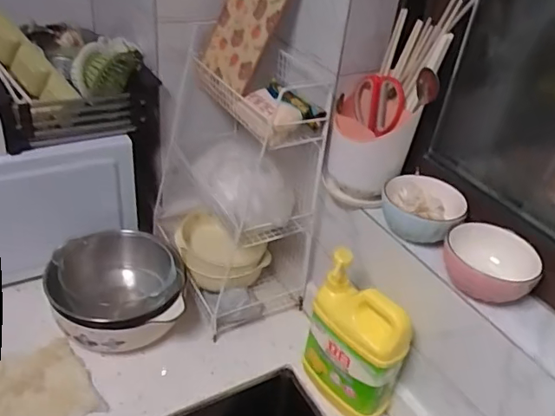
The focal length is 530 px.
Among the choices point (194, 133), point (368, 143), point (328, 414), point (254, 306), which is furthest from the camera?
point (194, 133)

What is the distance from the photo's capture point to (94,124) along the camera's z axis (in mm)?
923

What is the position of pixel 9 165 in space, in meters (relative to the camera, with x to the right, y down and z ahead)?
(-0.433, -0.068, 0.860)

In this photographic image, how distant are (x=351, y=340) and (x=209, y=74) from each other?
48.8 cm

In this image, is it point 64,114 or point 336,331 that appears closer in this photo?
point 336,331

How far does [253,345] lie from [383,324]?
27.7 centimetres

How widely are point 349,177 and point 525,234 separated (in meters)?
0.255

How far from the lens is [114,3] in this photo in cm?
122.6

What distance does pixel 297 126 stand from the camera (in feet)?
2.547

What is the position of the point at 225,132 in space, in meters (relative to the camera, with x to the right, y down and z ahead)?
(-0.108, -0.156, 1.095)

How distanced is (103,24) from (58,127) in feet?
1.710

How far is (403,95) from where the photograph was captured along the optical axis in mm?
756

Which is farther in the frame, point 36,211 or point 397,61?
point 36,211

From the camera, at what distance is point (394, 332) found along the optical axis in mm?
710

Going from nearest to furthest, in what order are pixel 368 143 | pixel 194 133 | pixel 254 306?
pixel 368 143 → pixel 254 306 → pixel 194 133

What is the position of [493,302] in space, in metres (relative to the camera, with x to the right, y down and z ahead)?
(0.265, 0.116, 0.651)

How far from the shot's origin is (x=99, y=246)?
98.2 cm

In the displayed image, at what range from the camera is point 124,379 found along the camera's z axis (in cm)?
84.1

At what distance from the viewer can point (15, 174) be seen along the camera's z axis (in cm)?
87.2

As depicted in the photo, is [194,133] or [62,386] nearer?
[62,386]

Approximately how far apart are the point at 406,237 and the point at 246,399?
377 mm

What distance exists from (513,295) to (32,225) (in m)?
0.777

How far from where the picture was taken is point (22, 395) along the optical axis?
2.625 feet
